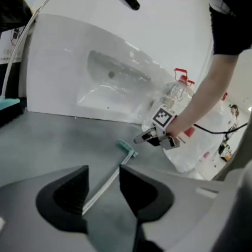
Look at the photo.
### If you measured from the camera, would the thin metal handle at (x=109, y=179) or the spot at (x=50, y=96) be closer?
the thin metal handle at (x=109, y=179)

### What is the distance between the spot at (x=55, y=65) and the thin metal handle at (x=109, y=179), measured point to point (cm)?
52.3 cm

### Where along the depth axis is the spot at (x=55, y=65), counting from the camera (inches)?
10.8 in

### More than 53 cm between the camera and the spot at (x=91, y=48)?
no

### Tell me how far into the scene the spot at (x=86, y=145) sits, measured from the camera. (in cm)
35.4 cm

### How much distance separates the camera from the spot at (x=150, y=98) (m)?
0.681 m

